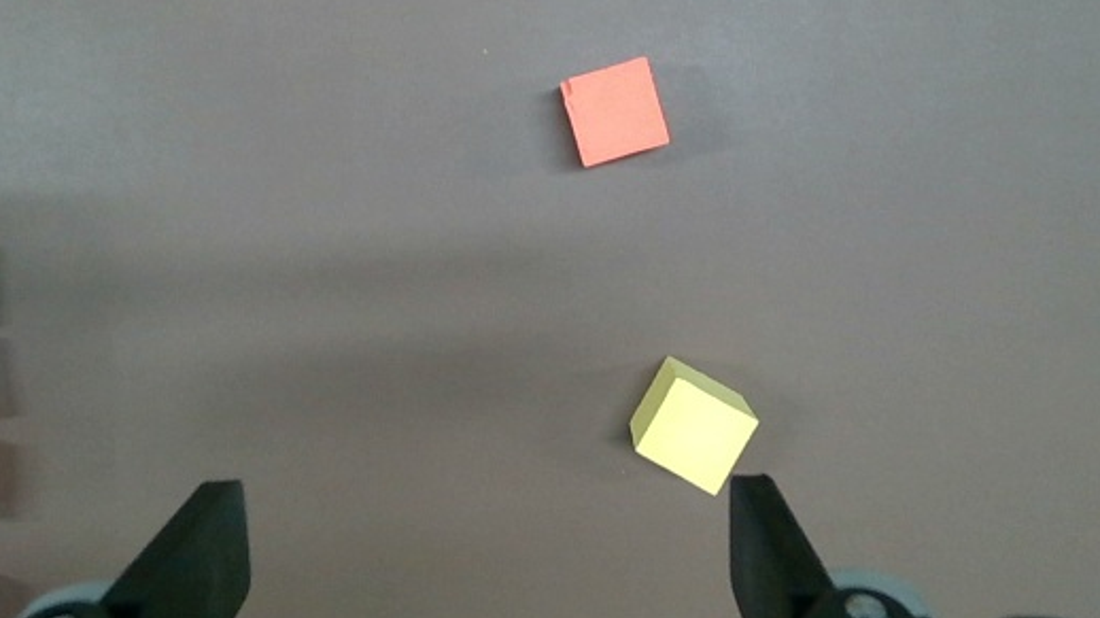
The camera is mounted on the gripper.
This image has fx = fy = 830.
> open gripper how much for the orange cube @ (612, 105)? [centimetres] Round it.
6 centimetres
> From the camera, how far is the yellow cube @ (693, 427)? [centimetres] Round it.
55 centimetres
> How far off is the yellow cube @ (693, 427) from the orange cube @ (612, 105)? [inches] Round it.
9 inches
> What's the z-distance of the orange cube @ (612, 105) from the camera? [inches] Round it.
21 inches
